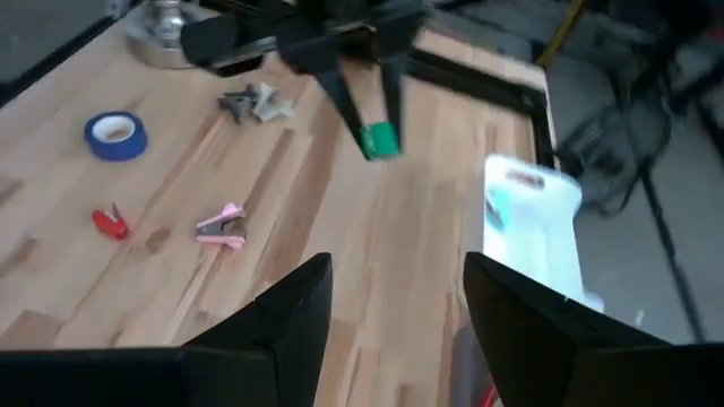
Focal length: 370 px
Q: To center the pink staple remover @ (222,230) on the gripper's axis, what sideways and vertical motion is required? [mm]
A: 175 mm to the left, 116 mm down
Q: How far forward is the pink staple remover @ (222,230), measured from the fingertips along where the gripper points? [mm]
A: 276 mm
